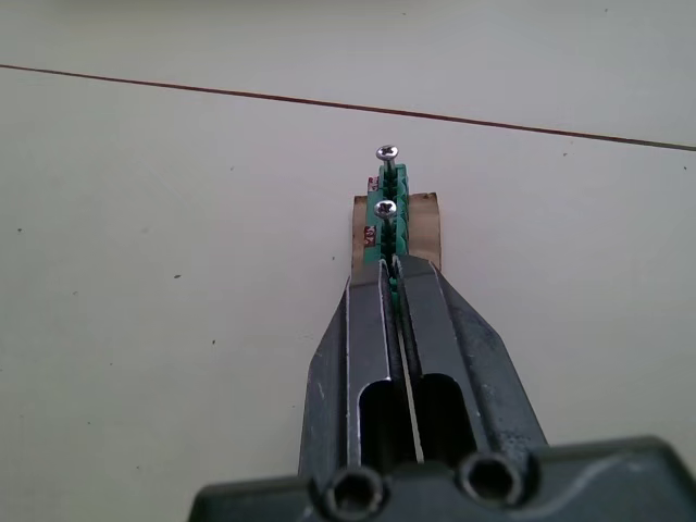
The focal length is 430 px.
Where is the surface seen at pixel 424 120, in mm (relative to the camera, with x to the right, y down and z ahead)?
(28, -49, 152)

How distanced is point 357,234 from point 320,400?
6.8cm

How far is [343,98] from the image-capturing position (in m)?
0.16

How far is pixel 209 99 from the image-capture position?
17.7 centimetres

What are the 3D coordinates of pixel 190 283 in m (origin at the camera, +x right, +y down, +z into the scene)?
(-0.045, 0.007, 0.124)

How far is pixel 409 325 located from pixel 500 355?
15 millimetres

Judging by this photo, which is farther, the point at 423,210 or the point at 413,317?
the point at 423,210

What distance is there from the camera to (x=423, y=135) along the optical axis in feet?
0.48

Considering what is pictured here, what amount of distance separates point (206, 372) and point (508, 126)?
124 mm

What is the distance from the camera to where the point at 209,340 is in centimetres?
11.2

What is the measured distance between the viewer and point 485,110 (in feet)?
0.50

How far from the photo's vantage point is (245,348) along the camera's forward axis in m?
0.11

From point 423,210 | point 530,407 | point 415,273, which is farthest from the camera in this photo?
point 423,210

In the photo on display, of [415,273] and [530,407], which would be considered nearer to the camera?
[530,407]

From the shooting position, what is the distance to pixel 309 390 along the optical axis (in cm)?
6.6

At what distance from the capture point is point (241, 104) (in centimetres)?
17.0

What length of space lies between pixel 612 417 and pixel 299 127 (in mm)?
129
